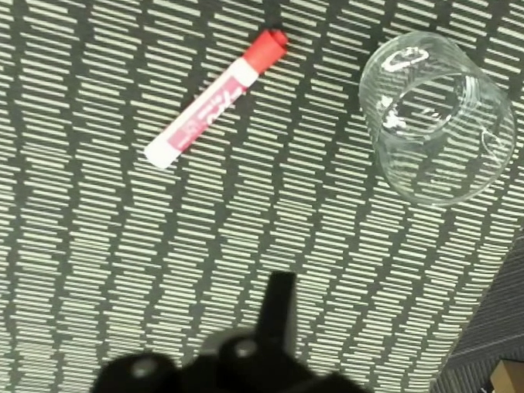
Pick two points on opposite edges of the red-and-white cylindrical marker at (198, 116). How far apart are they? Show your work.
True span ≈ 12.1 cm
Edge pixels: (151, 163), (283, 33)
Apparent span = √((283 - 151)² + (163 - 33)²) = 185 px
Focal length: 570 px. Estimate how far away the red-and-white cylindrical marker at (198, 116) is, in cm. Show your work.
Depth = focal length · true span / apparent span = 570 · 12.1 / 185 = 37.3 cm
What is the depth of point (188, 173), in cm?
40.2
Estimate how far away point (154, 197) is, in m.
0.408
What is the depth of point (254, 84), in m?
0.375
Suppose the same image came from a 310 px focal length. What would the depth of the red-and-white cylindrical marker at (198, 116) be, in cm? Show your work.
Depth = focal length · true span / apparent span = 310 · 12.1 / 185 = 20.3 cm
